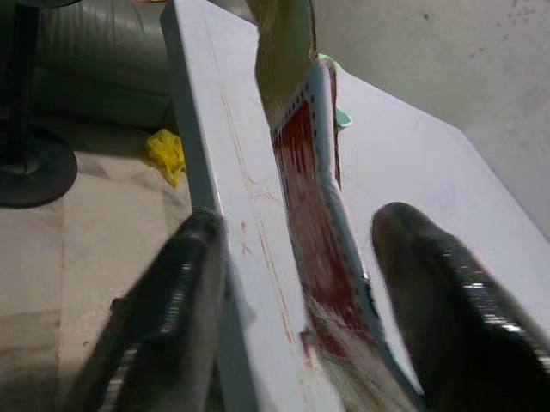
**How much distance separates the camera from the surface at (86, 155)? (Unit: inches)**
~41.1 in

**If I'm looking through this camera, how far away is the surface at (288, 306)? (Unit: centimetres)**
~23.4 cm

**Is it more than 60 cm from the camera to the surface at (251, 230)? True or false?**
False

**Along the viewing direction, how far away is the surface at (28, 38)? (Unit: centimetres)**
~75.5 cm

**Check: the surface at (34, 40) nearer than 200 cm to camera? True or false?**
True

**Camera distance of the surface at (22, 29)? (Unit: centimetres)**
~74.4 cm

